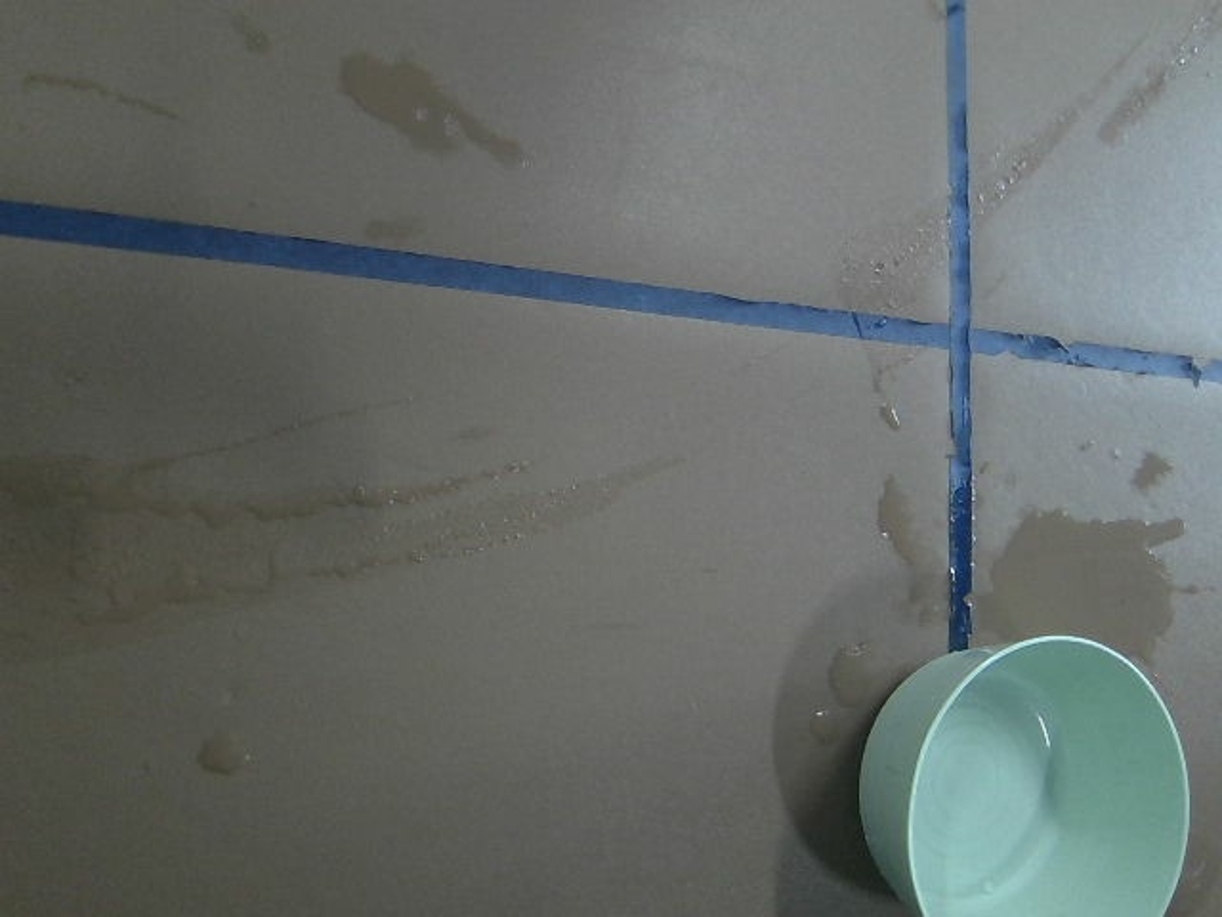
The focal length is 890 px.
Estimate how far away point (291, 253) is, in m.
0.271
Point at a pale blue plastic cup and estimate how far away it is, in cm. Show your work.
Position in the image: (1024, 774)
Edges: (862, 776), (1186, 776)
Apparent size = 1186 - 862 = 324 px
Actual size ≈ 11.8 cm
Distance from the camera = focal length * actual size / apparent size = 890 * 11.8 / 324 = 32.4 cm
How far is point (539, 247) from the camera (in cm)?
29.7
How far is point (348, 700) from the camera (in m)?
0.268
